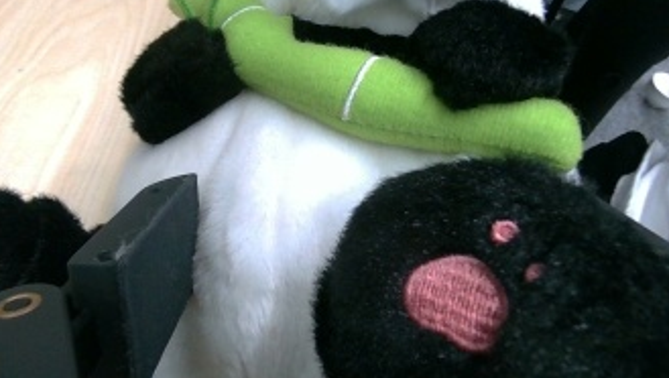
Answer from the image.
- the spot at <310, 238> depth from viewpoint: 8.8 cm
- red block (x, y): not in frame
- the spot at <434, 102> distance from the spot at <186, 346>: 7.4 cm
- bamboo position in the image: <377, 90>
